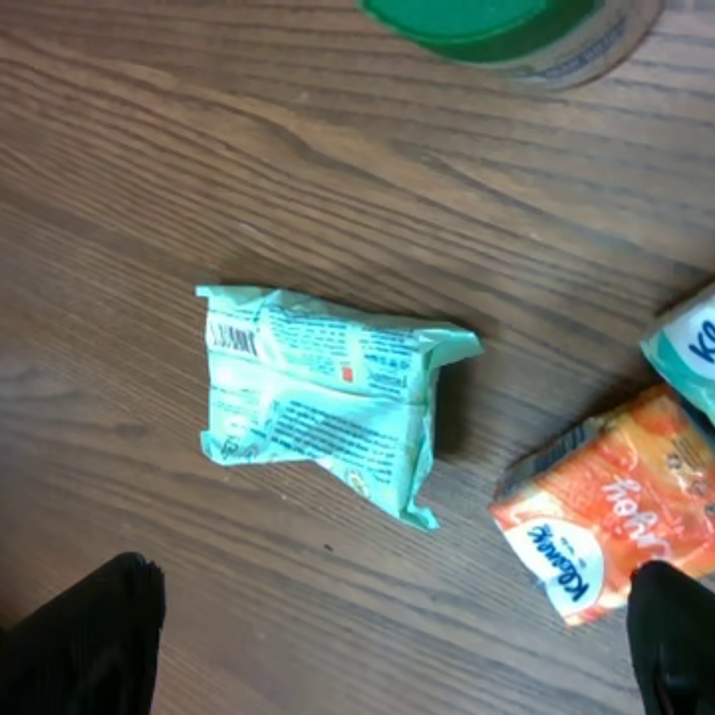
[request] If the green-lidded jar at column 549, row 42 got shoved away from the green packet at column 320, row 366, would it move to the right from the camera's view?
[reply] Yes.
[request] Which way would you flick the green-lidded jar at column 549, row 42, left or right from the camera's view, to widen its gap to the green packet at column 320, row 366?
[reply] Right.
